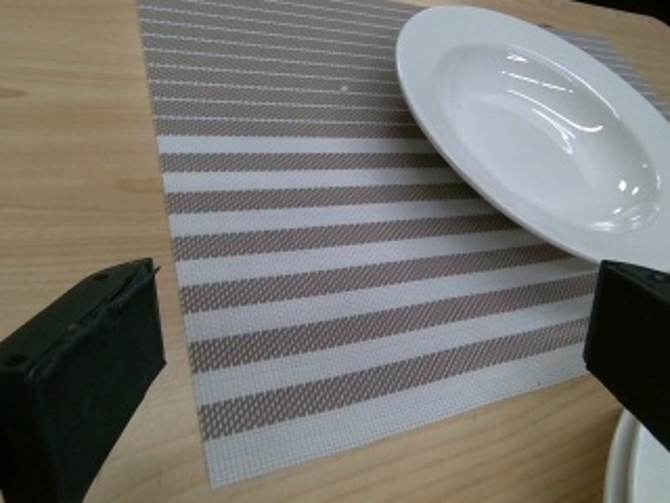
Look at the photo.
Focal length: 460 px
In camera coordinates, the spot at (91, 204) has a depth of 17.8 centimeters.
From where the picture was taken, the spot at (390, 258) is about 21.3 centimeters away.
In terms of distance to the camera, between the spot at (239, 154) and the spot at (419, 143) the larger belongs to the spot at (419, 143).
Along the camera's viewing axis, the spot at (153, 122) is 21.1 centimeters out.
Weighing the spot at (434, 212) against the spot at (63, 151) for camera distance, the nearer is the spot at (63, 151).
